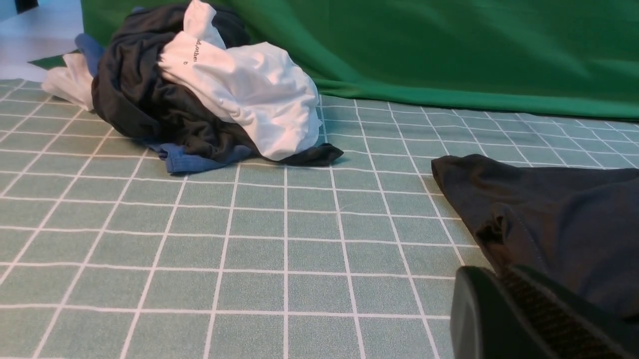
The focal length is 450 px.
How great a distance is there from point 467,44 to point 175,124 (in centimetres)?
41.3

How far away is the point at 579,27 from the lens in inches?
24.34

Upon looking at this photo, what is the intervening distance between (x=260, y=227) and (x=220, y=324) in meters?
0.102

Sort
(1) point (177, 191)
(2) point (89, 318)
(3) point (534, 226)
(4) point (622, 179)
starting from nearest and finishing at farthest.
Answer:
1. (2) point (89, 318)
2. (3) point (534, 226)
3. (1) point (177, 191)
4. (4) point (622, 179)

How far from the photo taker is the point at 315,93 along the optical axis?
515mm

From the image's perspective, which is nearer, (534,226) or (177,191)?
(534,226)

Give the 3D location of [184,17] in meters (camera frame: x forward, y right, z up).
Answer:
(0.476, -0.143, 0.176)

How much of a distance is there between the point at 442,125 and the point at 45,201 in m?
0.451

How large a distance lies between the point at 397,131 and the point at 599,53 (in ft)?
1.076

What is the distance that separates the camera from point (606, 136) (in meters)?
0.614

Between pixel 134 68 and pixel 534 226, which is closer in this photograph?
pixel 534 226

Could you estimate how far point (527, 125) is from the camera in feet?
2.024

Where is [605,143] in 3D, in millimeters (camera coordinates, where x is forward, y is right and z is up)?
(591, 372, 54)

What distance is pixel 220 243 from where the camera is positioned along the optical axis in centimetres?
35.3

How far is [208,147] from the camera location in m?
0.440

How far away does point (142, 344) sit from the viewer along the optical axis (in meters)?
0.271

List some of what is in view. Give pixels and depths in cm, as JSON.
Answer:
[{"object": "shirt", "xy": [554, 214], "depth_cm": 34.6}]

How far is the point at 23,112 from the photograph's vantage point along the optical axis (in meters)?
0.504
